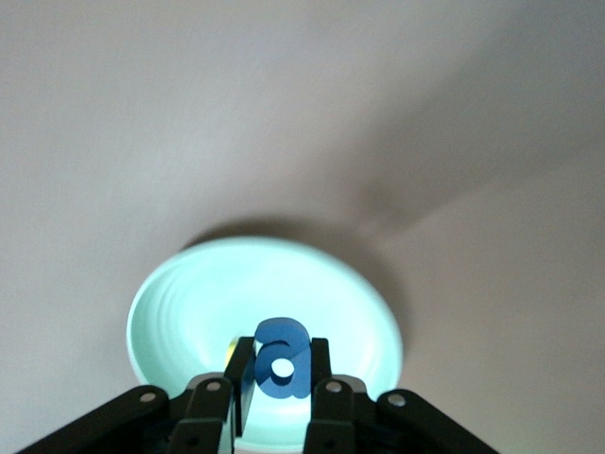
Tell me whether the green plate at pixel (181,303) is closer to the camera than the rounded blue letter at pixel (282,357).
nope
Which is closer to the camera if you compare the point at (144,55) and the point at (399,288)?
the point at (144,55)
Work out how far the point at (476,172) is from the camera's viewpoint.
around 22.4 cm
